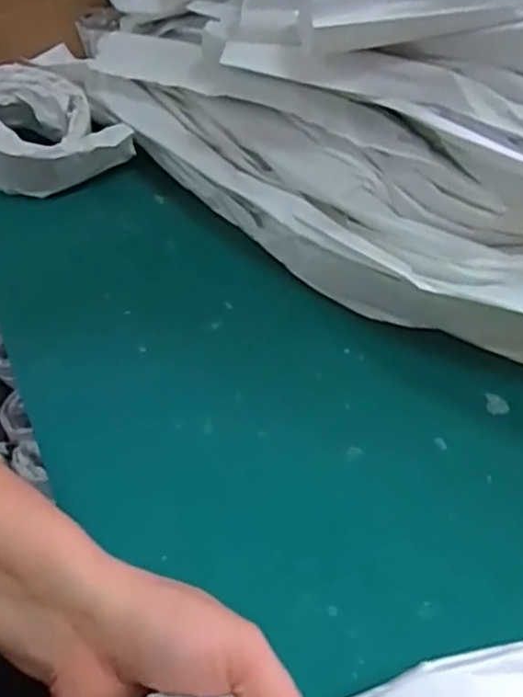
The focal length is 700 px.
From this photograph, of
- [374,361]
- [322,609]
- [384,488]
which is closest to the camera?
[322,609]

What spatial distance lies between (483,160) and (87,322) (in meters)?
0.270

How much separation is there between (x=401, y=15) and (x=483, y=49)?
0.197 ft

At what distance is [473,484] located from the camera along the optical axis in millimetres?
428

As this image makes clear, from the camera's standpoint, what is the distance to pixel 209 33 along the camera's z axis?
468 mm

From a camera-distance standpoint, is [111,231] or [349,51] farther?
[111,231]

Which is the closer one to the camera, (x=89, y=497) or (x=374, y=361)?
(x=89, y=497)

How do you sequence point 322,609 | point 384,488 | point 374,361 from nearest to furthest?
point 322,609
point 384,488
point 374,361

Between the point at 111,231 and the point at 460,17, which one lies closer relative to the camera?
the point at 460,17

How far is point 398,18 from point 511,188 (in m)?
0.120

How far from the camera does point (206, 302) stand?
479 mm

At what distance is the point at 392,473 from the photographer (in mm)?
428

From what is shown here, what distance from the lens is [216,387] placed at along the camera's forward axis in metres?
0.449

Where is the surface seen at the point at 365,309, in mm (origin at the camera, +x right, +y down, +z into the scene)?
(71, -27, 485)

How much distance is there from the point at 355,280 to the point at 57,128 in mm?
266

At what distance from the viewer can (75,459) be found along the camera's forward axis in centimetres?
42.0

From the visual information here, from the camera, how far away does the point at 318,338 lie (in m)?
0.476

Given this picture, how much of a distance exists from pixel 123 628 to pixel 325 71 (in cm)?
32.6

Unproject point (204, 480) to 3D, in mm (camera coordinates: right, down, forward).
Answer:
(-35, 79, 419)

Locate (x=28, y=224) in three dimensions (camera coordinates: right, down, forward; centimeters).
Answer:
(-17.9, -9.5, 52.1)

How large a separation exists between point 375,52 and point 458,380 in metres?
0.212

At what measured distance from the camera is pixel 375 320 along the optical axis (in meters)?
0.487

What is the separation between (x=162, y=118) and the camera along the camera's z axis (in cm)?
50.4
